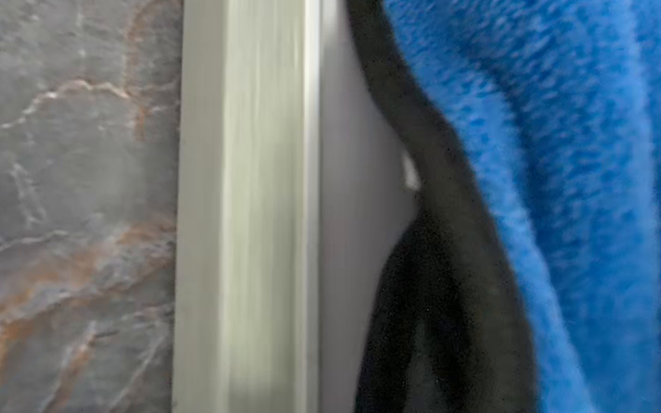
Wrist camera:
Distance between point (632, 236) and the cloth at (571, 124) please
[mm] 19 millimetres
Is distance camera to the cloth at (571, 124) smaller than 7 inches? yes
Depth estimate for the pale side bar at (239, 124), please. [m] 0.087 metres
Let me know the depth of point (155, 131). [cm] 9.8 centimetres
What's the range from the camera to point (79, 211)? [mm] 88 millimetres
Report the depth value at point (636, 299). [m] 0.097 metres
